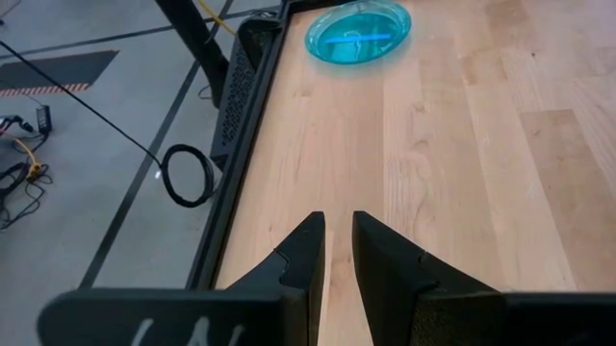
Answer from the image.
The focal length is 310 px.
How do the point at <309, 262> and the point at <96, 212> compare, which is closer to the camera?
The point at <309, 262>.
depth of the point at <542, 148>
0.30 meters.
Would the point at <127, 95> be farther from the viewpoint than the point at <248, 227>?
Yes.
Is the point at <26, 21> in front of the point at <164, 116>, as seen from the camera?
No.
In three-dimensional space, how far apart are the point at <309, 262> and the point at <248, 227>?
0.27 meters.
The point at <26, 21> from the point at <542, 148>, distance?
5.48 meters.
